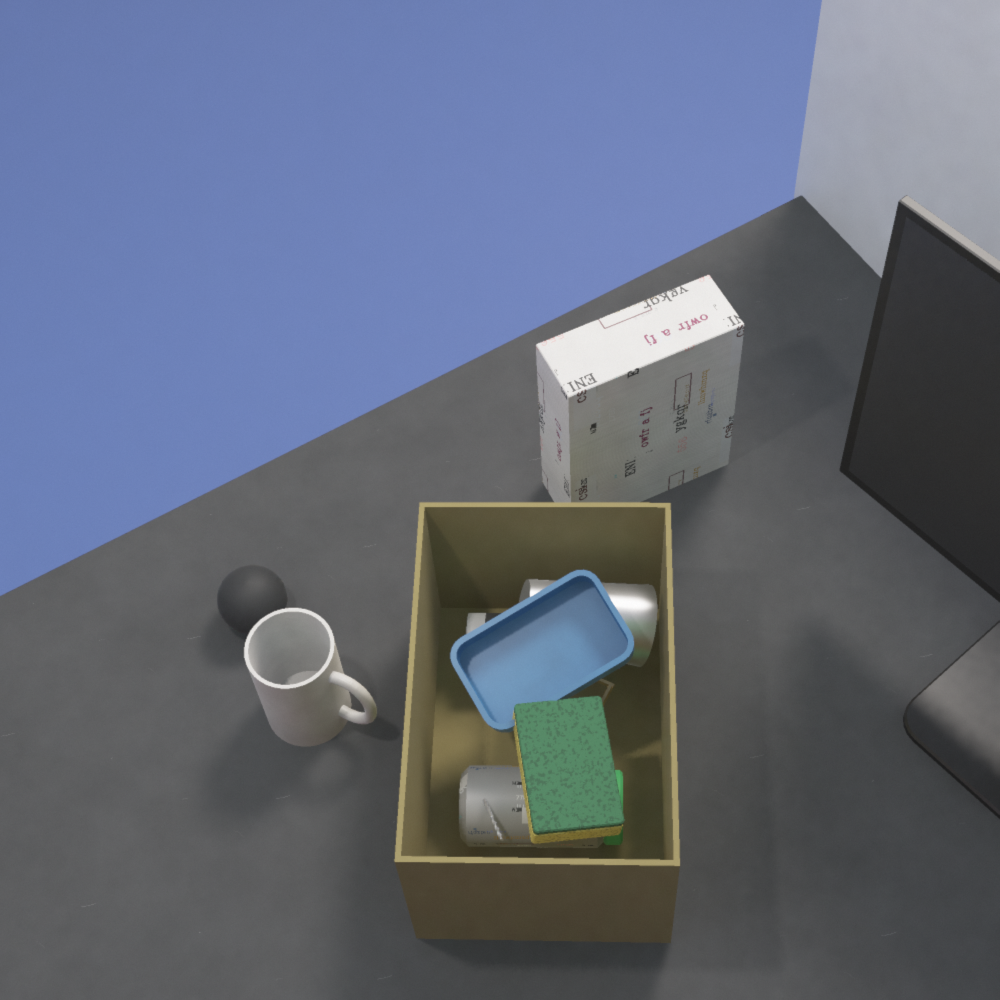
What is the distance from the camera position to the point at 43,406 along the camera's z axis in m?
2.59

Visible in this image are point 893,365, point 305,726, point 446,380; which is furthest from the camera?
point 446,380

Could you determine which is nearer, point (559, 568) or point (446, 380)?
point (559, 568)

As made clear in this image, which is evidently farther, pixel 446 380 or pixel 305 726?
pixel 446 380

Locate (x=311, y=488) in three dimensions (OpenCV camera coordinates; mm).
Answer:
(-175, -11, 1558)

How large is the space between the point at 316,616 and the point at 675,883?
1.195ft

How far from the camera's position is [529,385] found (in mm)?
1610

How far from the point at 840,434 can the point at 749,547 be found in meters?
0.15

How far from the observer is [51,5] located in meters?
3.09

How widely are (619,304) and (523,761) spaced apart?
0.57 metres

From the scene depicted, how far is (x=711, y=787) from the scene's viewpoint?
4.525ft

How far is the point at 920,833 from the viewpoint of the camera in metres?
1.35

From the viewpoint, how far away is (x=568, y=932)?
51.10 inches

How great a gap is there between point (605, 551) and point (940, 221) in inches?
16.41

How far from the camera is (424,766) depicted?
134.2 cm

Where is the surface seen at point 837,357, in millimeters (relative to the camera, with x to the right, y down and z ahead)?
(324, -137, 1610)

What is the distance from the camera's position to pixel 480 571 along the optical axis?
1423 millimetres
